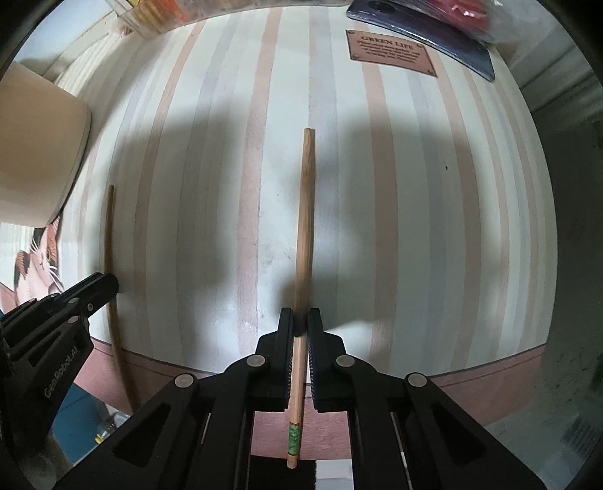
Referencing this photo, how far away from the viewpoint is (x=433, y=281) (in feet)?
0.408

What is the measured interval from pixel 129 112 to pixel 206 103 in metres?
0.088

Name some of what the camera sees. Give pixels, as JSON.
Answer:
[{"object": "brown label", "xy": [392, 49]}, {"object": "dark flat case", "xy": [426, 26]}]

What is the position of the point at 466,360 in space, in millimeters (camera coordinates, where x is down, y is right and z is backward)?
(75, 119, -123)

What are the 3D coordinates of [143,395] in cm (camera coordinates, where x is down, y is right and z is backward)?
(11.6, -13.1, -13.5)

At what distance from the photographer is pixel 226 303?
131 millimetres

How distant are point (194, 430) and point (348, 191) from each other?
0.431 ft

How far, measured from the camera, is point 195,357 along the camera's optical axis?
0.433ft

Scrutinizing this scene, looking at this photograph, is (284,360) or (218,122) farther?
(218,122)

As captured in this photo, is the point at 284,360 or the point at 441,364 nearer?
the point at 284,360

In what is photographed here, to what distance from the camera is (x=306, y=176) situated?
127 mm

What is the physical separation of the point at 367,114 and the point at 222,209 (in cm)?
10.9

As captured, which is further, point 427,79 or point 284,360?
point 427,79

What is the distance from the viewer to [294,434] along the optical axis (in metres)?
0.124

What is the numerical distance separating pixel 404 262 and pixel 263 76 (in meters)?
0.158

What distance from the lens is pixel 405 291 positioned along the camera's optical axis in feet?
0.411

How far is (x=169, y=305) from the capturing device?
133mm

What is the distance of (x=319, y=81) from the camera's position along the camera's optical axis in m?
0.127
